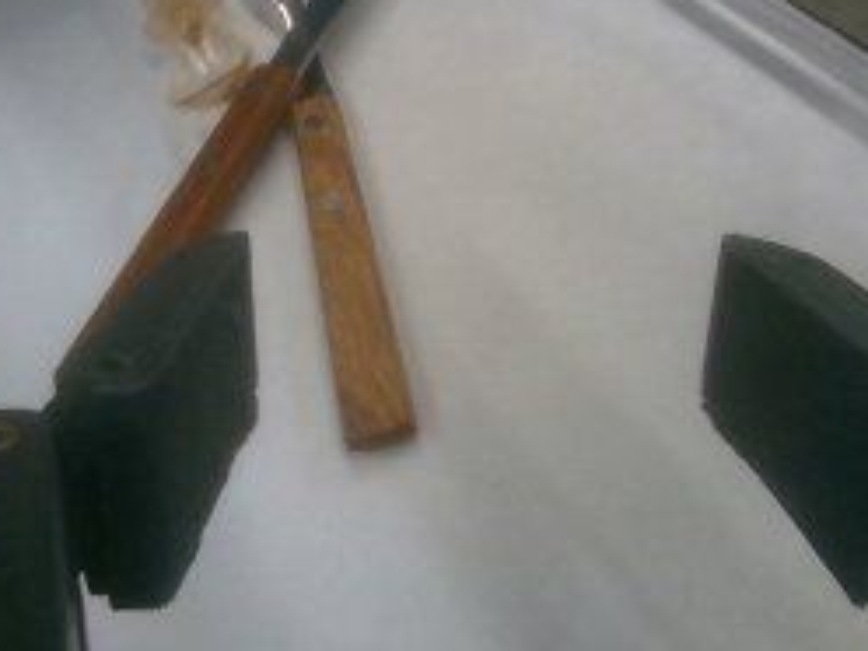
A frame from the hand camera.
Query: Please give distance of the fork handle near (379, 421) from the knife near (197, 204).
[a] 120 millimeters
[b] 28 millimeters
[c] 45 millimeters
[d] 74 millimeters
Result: [d] 74 millimeters
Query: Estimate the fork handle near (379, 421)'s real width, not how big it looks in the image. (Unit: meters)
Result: 0.014 meters
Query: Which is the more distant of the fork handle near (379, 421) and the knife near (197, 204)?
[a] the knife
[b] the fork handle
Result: [a] the knife
